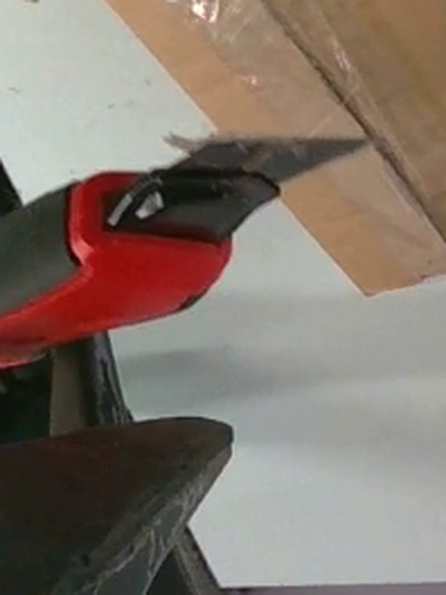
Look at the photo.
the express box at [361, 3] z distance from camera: 28.3 cm.
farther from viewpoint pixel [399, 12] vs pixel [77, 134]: Pixel [77, 134].
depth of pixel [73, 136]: 50.1 cm.
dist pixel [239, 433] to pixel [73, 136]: 25.5 cm.
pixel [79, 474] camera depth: 12.3 cm.
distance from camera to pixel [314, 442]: 66.1 cm.
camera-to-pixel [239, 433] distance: 66.5 cm.
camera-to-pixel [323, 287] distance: 55.2 cm.
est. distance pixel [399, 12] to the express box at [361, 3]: 1.2 cm.
